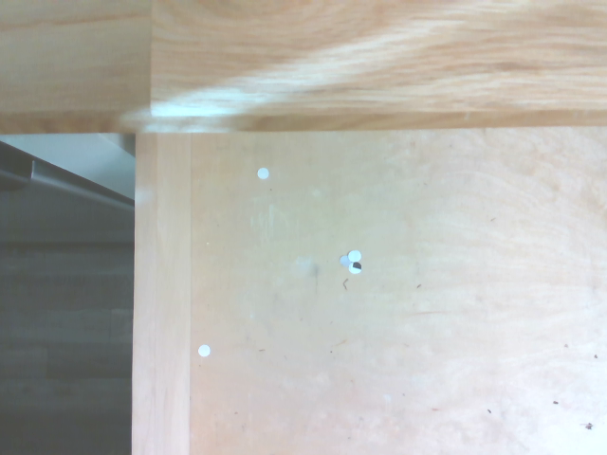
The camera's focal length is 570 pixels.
Q: Please report the distance between the lens and the spot at (64,209). A rough figure will do.
A: 1299 millimetres.
Q: need distance the spot at (293,173) to the spot at (435,344)
A rough figure will do.
A: 146 millimetres.
Q: Between the spot at (196,185) and the spot at (501,291), what's the distance? A rough figure will do.
A: 213 millimetres.
Q: The spot at (455,407): less than 700 millimetres from camera? Return a boolean.
A: True
Q: Roughly how far is the spot at (220,435) from the spot at (64,209) in the actual scene? A rough figure will do.
A: 1060 millimetres.
Q: Tell me if the spot at (435,344) is nearer to the camera than 500 millimetres. Return a boolean.
A: True
